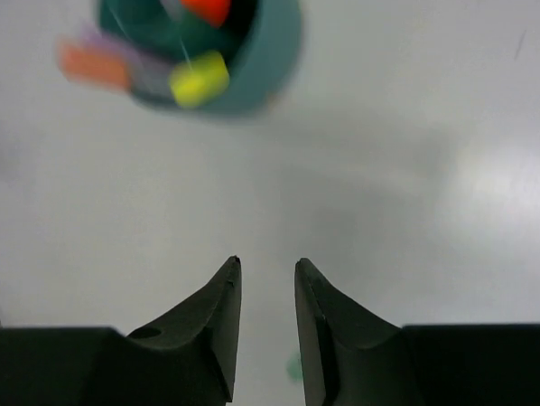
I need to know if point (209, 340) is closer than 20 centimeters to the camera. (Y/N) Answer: Y
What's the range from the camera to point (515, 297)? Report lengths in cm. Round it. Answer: 27 centimeters
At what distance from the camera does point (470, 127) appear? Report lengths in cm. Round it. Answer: 27 centimeters
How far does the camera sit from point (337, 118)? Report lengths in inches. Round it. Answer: 12 inches
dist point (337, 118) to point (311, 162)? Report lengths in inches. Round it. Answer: 2 inches
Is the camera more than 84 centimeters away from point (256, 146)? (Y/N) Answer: N
